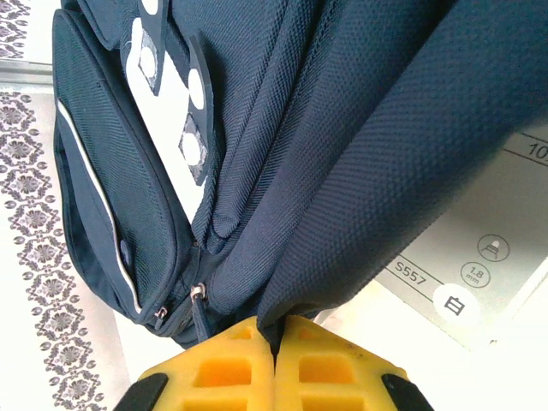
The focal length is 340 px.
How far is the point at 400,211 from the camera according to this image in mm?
63

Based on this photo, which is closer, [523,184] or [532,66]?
[532,66]

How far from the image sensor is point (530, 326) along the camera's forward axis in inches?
4.95

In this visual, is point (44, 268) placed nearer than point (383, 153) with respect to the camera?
No

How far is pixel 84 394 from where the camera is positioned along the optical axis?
568mm

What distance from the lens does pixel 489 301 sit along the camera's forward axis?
13.5 centimetres

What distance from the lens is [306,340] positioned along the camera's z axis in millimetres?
77

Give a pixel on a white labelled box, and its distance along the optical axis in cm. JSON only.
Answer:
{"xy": [479, 265], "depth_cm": 13.5}

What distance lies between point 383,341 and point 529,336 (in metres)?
0.067

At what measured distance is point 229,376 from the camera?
0.236ft

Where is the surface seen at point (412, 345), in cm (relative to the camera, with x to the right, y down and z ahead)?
(6.8, 6.7, 16.4)

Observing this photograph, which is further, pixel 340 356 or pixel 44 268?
pixel 44 268

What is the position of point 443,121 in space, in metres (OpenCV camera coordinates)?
(0.027, -0.014, 0.054)

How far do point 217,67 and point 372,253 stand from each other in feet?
0.267

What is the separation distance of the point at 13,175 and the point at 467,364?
65.6 centimetres

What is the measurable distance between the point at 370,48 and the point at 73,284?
644mm

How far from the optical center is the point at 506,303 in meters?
0.130

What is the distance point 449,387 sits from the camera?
0.154 m
